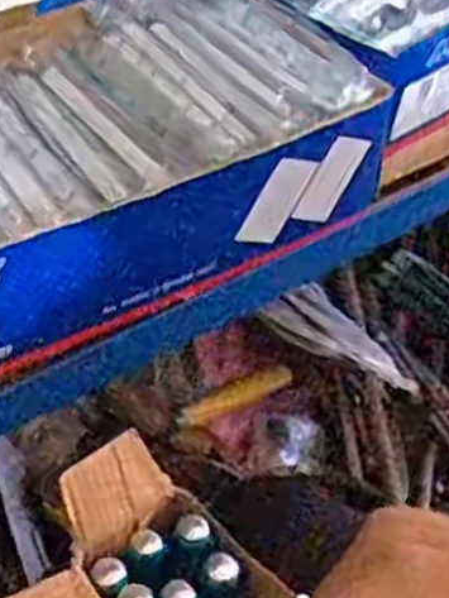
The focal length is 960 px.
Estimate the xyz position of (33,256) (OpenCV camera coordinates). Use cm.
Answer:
(-8.3, -1.9, 41.2)

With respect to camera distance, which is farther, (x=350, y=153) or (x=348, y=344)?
(x=348, y=344)

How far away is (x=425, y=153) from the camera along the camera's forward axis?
0.609 meters

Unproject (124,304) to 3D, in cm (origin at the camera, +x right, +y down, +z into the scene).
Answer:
(-4.9, 0.2, 47.1)

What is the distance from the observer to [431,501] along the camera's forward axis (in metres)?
1.013

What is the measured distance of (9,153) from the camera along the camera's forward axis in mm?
469

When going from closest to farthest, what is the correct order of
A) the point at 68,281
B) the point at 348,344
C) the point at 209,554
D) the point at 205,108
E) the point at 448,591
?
the point at 448,591, the point at 209,554, the point at 68,281, the point at 205,108, the point at 348,344

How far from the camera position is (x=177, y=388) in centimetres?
102.9

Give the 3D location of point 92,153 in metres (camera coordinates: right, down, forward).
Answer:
(-0.065, -0.072, 0.470)

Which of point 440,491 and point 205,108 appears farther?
point 440,491

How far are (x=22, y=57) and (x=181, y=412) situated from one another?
576mm

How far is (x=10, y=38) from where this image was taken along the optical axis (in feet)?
1.692

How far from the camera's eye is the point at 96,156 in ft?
1.538

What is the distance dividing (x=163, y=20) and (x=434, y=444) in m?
0.630

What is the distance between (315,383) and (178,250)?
0.603 metres

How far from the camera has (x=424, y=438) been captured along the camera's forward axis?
102.2cm

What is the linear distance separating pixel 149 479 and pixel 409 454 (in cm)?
67.6

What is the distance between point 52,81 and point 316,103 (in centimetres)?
14.2

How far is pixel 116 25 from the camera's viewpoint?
52.7 cm

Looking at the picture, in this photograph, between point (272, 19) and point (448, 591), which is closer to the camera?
point (448, 591)

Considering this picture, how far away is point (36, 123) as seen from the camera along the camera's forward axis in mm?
485

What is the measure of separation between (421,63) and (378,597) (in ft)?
1.236

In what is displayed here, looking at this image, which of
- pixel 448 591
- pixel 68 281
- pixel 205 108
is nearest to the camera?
pixel 448 591
